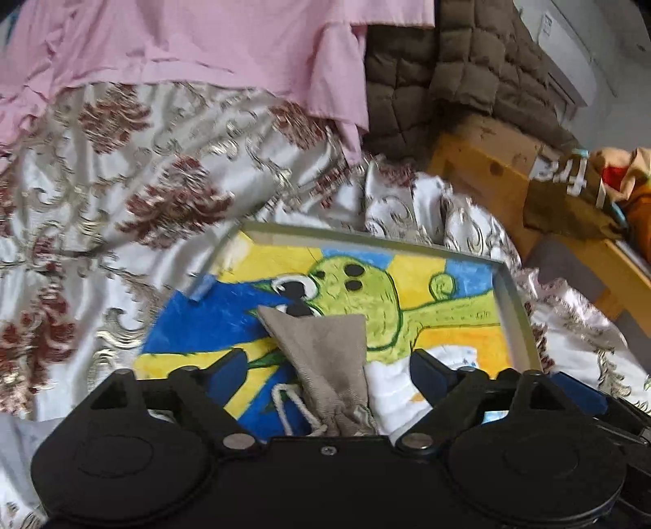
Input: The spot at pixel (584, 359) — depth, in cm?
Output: Close to 23.5 cm.
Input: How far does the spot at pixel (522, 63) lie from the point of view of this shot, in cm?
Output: Estimated at 50.7 cm.
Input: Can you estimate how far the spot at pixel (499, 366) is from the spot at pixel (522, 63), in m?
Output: I'd say 0.756 m.
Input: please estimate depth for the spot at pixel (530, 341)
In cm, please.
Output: The depth is 26.4 cm.
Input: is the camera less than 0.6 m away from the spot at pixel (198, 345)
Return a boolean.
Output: True
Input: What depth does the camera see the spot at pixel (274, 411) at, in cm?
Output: Its depth is about 23.3 cm.
